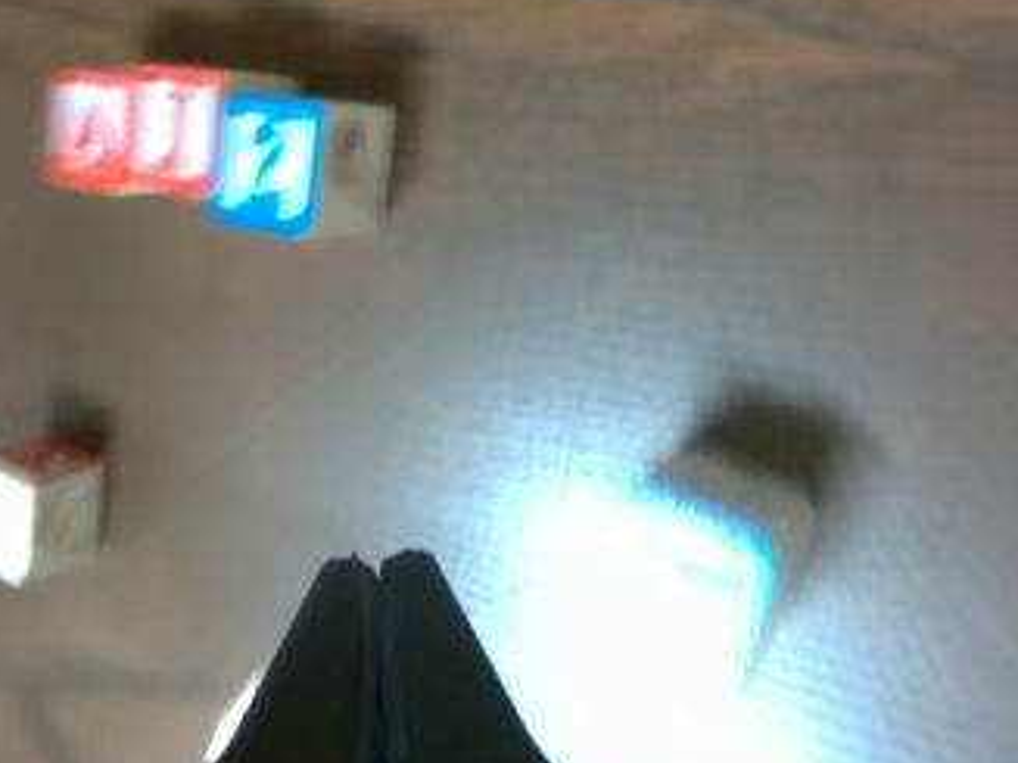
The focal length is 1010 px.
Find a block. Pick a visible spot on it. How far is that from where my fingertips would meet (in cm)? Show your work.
Where the fingertips would meet: pixel (361, 631), depth ~ 9.5 cm
Block: pixel (32, 484), depth ~ 30.2 cm
Ahead = object depth - fingertip depth = 30.2 - 9.5 = 20.7 cm
Right of the fingertips ~ -9.9 cm
Down from the fingertips ~ 3.2 cm
Total distance = sqrt(ahead**2 + right**2 + down**2) = sqrt(20.7**2 + (-9.9)**2 + 3.2**2) = 23.2 cm
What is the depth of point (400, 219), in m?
0.255
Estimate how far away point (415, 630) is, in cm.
7.8
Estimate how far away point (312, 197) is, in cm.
23.2
